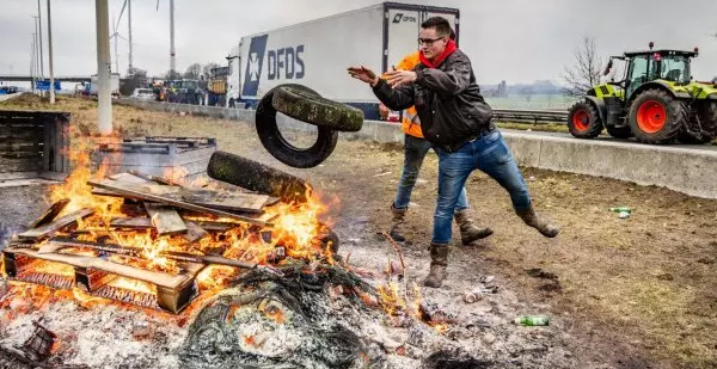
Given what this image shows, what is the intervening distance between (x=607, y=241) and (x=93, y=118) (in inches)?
809

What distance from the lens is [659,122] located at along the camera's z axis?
1168 cm

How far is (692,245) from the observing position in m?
6.34

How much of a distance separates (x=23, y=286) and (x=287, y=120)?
17065 mm

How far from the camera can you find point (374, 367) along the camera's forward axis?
3.43 metres

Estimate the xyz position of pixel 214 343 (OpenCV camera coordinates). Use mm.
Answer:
(-946, 1044, 3529)

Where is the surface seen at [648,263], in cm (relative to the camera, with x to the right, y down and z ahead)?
(305, 83, 575)

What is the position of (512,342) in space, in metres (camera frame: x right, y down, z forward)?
(1.11, 1.14, 3.93)

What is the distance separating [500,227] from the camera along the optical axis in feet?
23.9

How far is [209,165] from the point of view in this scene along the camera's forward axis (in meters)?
5.99

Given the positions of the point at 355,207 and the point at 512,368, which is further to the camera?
the point at 355,207

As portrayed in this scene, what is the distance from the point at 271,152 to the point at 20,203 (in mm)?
4261

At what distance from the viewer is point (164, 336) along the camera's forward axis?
3.65 metres

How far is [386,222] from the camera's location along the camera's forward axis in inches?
294

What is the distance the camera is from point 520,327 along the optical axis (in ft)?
13.8

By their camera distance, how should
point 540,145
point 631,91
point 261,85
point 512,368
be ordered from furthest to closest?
point 261,85 > point 631,91 > point 540,145 > point 512,368

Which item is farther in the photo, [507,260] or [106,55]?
[106,55]

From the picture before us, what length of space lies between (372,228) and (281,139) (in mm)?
2021

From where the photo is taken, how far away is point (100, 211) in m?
4.93

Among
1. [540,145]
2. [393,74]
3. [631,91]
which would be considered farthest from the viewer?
[631,91]

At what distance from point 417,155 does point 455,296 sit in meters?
2.09

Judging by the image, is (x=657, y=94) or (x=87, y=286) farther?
(x=657, y=94)

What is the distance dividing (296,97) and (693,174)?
6516 mm
